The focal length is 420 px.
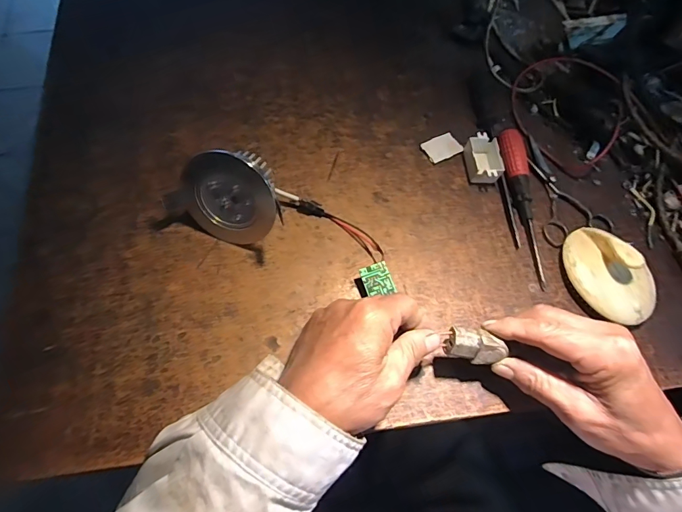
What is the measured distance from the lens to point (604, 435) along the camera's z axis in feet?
0.951

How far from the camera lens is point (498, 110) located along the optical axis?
1.524 ft

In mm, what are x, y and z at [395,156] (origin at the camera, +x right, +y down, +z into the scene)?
(55, -101, 427)

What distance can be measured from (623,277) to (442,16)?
0.367 metres

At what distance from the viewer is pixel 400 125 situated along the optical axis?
44.8 centimetres

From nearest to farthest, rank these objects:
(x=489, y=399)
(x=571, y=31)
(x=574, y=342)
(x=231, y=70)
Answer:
(x=574, y=342) → (x=489, y=399) → (x=231, y=70) → (x=571, y=31)

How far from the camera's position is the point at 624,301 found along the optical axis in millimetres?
370

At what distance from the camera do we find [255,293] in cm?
34.7

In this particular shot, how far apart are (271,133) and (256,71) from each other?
88mm

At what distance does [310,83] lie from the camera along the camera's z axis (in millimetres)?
460

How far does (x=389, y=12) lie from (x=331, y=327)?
1.453 feet

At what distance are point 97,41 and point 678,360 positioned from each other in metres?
0.646

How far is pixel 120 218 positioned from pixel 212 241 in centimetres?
8.3

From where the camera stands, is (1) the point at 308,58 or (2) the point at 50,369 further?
(1) the point at 308,58

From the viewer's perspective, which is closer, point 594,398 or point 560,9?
point 594,398

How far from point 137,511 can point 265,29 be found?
486 mm

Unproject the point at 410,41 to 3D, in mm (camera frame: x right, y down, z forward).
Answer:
(83, -257, 504)

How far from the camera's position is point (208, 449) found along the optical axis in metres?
0.241

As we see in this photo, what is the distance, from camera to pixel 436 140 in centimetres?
44.0

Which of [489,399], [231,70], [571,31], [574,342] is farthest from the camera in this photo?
[571,31]

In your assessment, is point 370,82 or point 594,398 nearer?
point 594,398

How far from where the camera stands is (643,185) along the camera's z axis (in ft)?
1.460

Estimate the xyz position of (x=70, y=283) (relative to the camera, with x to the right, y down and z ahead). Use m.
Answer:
(-0.218, 0.022, 0.326)
